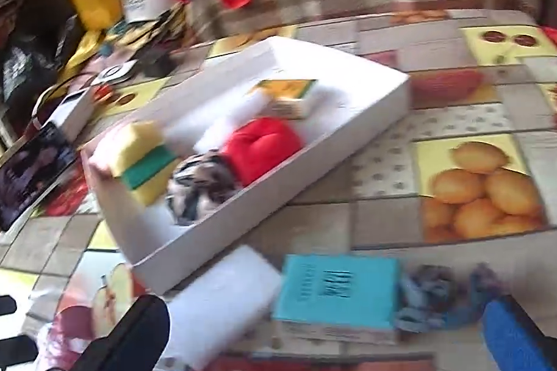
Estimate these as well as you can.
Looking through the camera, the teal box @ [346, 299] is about 20.9 centimeters away.
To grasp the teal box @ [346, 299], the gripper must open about 6.9 centimeters.
